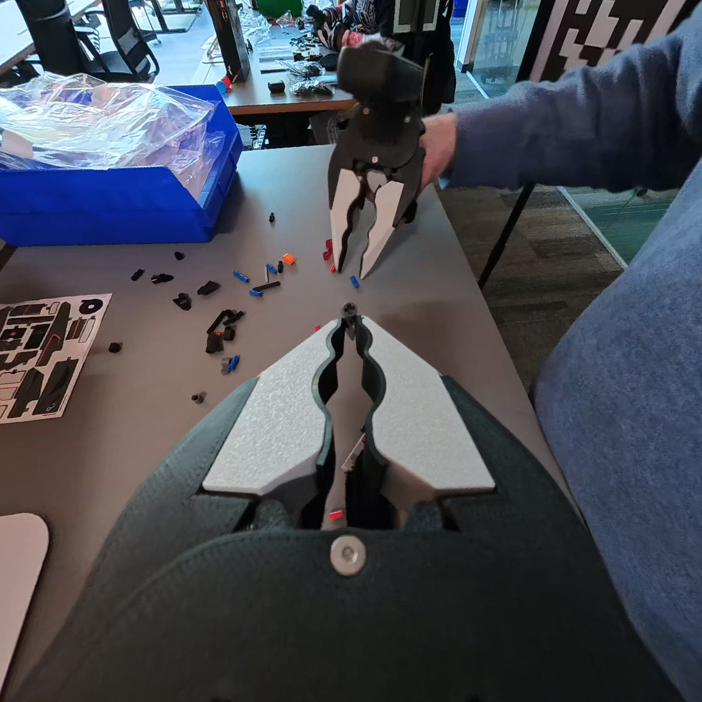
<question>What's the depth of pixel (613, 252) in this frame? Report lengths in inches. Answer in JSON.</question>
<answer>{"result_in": 68.1}</answer>
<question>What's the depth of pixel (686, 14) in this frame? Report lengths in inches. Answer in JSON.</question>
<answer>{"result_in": 18.4}</answer>
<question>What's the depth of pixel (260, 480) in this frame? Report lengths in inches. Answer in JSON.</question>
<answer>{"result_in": 2.5}</answer>
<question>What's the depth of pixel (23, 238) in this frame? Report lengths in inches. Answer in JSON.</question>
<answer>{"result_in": 14.9}</answer>
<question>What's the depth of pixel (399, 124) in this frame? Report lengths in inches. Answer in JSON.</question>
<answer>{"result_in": 10.8}</answer>
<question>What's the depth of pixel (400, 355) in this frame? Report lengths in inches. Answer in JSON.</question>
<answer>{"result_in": 4.1}</answer>
